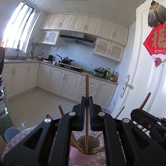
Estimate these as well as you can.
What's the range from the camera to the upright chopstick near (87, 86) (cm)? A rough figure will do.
From where the picture was taken, the upright chopstick near (87, 86) is about 14 centimeters away.
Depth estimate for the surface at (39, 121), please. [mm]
In this image, the depth of the surface at (39, 121) is roughly 995 millimeters.
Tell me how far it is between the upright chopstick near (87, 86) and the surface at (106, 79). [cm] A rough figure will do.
From the upright chopstick near (87, 86) to the surface at (106, 79) it is 169 centimeters.
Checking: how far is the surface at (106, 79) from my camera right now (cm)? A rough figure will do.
In camera coordinates, the surface at (106, 79) has a depth of 174 centimeters.
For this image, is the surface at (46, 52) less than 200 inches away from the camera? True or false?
True.
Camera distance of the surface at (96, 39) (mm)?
Measured from the camera, the surface at (96, 39) is 1729 millimeters away.
